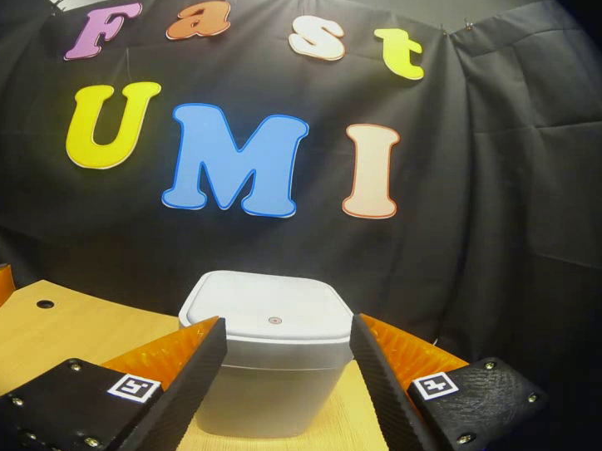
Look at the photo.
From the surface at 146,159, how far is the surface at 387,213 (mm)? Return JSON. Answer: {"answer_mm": 689}
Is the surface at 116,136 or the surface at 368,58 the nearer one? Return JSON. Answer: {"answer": "surface at 116,136"}
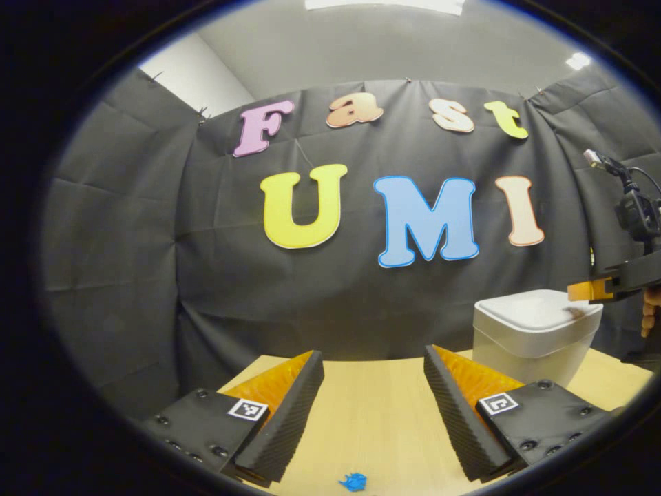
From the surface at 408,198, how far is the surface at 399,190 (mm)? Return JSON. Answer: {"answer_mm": 44}
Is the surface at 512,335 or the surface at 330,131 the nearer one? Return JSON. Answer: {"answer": "surface at 512,335"}
